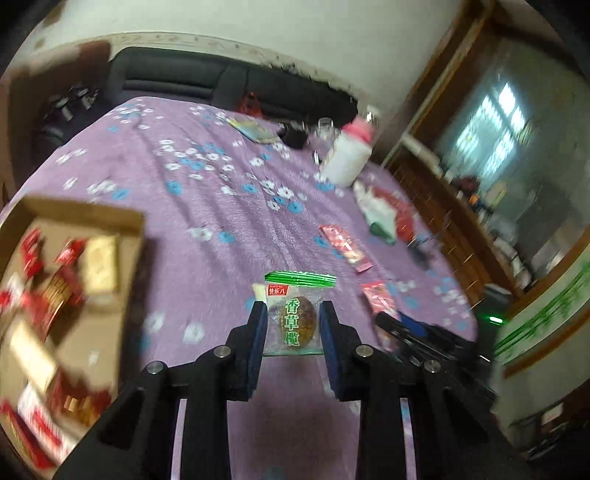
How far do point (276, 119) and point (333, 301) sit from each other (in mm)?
1313

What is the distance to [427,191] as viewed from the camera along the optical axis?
42.60 inches

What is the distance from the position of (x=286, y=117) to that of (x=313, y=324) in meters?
1.46

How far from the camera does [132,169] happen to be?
26.6 centimetres

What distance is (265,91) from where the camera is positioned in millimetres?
1155

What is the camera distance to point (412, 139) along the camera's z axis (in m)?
1.18

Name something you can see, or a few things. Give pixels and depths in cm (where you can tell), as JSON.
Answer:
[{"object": "cardboard box", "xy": [92, 221]}, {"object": "purple tablecloth", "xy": [207, 206], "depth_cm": 28.5}, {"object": "clear olive snack packet", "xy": [297, 314]}]

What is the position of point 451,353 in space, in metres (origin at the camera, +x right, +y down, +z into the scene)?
(0.165, 0.109, 0.175)

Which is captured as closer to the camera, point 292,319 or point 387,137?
point 292,319

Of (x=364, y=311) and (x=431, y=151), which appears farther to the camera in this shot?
(x=431, y=151)

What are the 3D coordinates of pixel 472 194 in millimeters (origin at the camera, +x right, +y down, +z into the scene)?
(927, -280, 882)

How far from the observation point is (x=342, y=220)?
384 mm

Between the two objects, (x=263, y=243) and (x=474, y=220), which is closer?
(x=263, y=243)

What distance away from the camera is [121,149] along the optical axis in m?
0.28

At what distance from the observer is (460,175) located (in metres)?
1.00

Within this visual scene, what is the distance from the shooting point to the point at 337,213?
0.39 metres

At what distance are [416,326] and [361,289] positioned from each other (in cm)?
9.9

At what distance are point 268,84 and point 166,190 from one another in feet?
4.19
